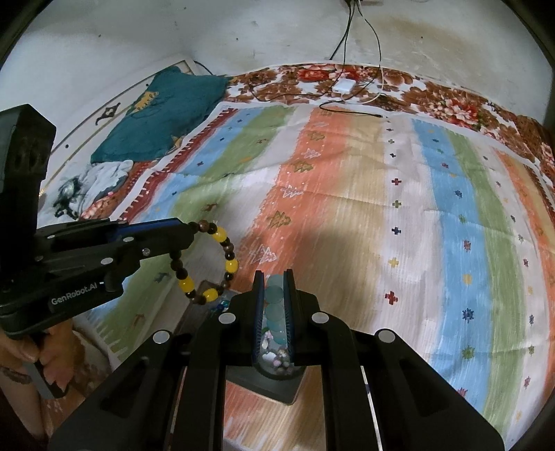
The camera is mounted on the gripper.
### Find the distance between the grey tray at (287, 390) and the camera. Give it in cm.
19 centimeters

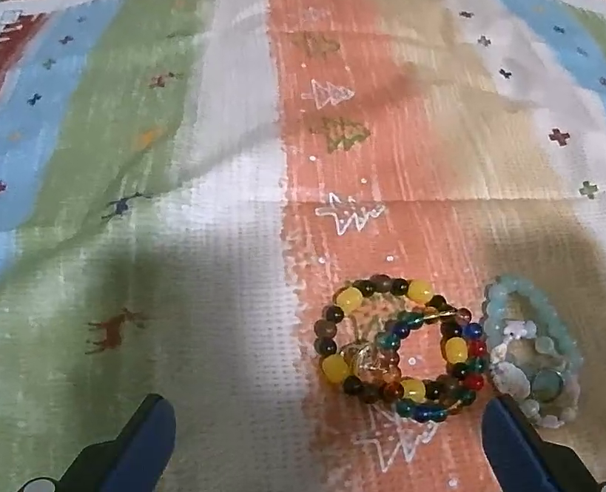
### Find the distance between pixel (603, 78) and the camera. Give it in cm.
42 centimeters

